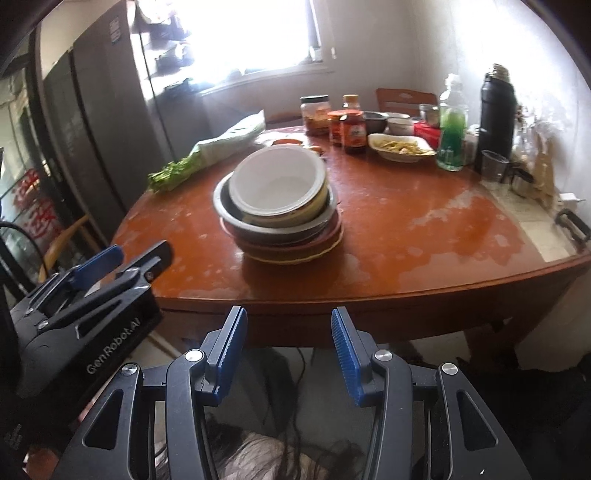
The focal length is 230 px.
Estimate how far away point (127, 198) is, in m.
1.100
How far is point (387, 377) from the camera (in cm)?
6.4
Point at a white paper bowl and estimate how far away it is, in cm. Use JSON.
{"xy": [276, 180], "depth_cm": 28.5}
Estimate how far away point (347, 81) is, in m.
1.183
